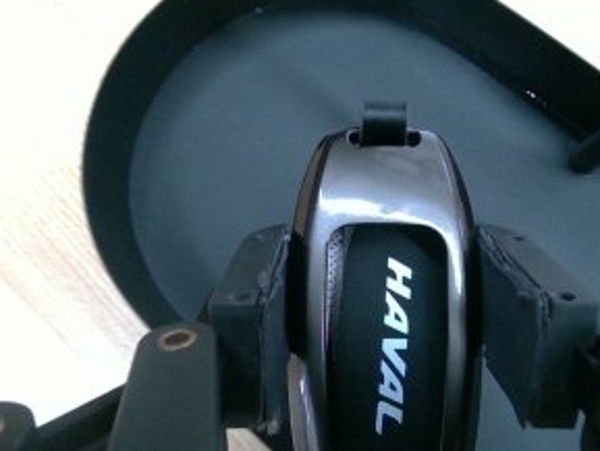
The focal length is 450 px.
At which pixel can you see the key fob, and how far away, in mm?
(376, 298), 85 mm

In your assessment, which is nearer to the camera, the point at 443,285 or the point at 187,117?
the point at 443,285

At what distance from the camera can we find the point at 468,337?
81mm

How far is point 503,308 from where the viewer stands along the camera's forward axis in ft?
0.25

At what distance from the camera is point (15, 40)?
206mm

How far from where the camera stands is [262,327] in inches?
2.79

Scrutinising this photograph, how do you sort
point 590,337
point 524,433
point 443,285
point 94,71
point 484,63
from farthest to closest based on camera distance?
point 94,71 → point 484,63 → point 524,433 → point 443,285 → point 590,337

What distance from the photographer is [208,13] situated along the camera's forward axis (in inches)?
7.05

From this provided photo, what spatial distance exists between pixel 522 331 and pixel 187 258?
0.13 m

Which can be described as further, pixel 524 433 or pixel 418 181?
pixel 524 433

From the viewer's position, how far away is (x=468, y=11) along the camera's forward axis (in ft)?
0.52

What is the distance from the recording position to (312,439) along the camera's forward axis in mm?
85

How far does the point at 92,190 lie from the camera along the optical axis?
0.517 ft

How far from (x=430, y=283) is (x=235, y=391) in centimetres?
4.0

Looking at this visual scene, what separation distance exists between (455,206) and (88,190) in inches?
4.76

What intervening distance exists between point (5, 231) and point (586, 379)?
0.20 meters

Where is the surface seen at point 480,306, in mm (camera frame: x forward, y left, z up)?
(84, -35, -16)

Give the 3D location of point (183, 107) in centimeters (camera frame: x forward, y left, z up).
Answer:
(18.7, 4.6, 4.7)

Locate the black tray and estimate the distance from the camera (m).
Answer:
(206,161), 0.181 m
